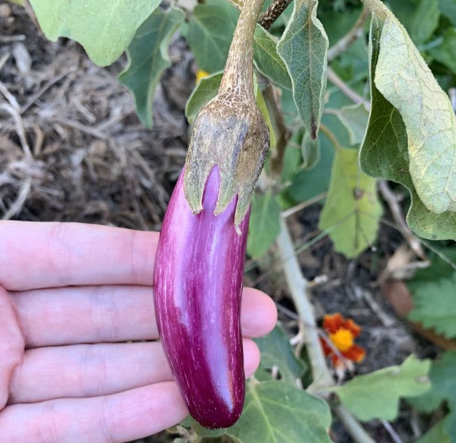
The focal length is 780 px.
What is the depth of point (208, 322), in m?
0.221
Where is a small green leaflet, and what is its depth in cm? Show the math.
Location: (149, 58)
Edges: (141, 121), (164, 10)
Size in the image = sqrt((164 - 141)^2 + (121 - 10)^2) = 113 px
Physical size: about 4.1 cm
Depth = focal length * physical size / size in the image = 780 * 4.1 / 113 = 28.3 cm
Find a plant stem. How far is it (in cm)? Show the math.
Location: (303, 307)
Edges: (280, 218), (324, 387)
Size in the image = sqrt((324 - 280)^2 + (387 - 218)^2) = 175 px
Physical size: about 8.0 cm
Depth = focal length * physical size / size in the image = 780 * 8.0 / 175 = 35.7 cm
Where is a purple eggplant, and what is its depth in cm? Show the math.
Location: (203, 303)
Edges: (183, 171), (210, 427)
Size in the image = sqrt((210 - 183)^2 + (427 - 171)^2) = 257 px
Physical size: about 7.3 cm
Depth = focal length * physical size / size in the image = 780 * 7.3 / 257 = 22.2 cm
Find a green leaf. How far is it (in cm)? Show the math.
Location: (278, 416)
Edges: (195, 427), (330, 414)
Size in the image = sqrt((330 - 195)^2 + (427 - 414)^2) = 136 px
Physical size: about 4.9 cm
Depth = focal length * physical size / size in the image = 780 * 4.9 / 136 = 28.1 cm
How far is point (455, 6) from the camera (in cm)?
37.8
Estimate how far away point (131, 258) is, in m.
0.284
